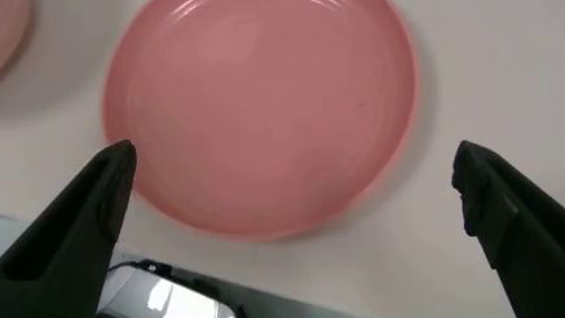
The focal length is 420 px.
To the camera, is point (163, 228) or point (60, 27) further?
point (60, 27)

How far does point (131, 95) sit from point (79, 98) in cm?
4.3

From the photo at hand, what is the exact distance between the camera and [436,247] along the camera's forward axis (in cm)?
21.2

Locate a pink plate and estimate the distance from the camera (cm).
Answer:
[264,91], 25.4 cm

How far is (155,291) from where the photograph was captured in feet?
2.552

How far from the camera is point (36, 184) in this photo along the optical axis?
0.833 feet

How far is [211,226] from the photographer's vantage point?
0.224 m

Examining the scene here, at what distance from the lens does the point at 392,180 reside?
22.7 cm

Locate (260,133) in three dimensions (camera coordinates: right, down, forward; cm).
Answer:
(-1.4, -1.5, 24.7)

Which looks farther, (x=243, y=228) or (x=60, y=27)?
(x=60, y=27)

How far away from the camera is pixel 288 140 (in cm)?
24.3

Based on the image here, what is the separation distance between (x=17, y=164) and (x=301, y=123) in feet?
0.594

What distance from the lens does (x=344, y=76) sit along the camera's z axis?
0.243m

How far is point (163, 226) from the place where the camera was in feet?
0.771

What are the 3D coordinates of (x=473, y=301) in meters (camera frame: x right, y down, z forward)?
(0.090, 0.068, 0.203)

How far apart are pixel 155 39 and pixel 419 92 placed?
0.162 meters

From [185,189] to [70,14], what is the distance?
16.2cm
